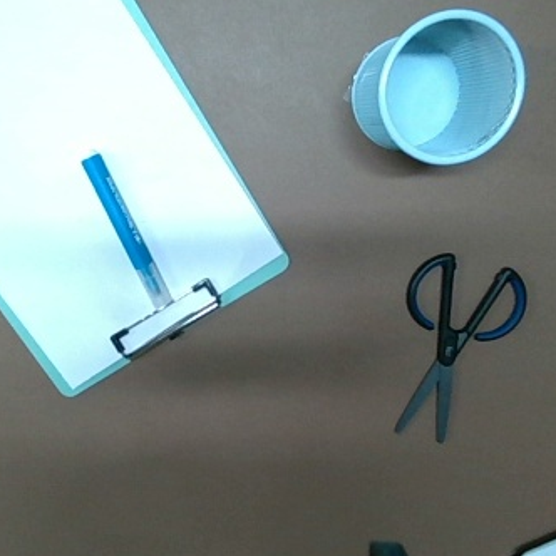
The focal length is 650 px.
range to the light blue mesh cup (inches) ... 18.9
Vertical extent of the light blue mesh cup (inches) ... 3.9
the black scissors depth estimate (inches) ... 21.1
